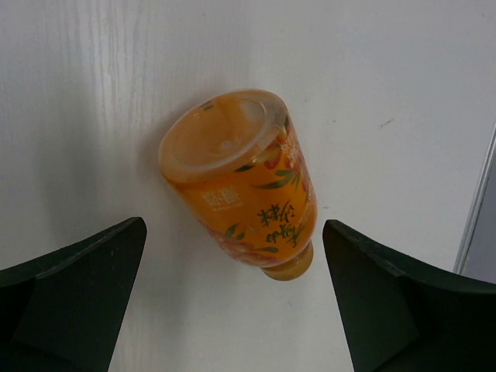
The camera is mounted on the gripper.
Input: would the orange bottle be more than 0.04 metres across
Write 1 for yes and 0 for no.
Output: 1
